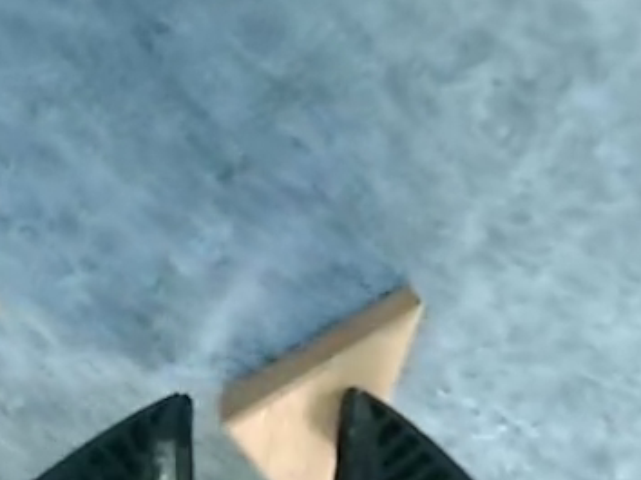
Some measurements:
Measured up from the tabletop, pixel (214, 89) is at 0.0 cm.
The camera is 11.0 cm above the tabletop.
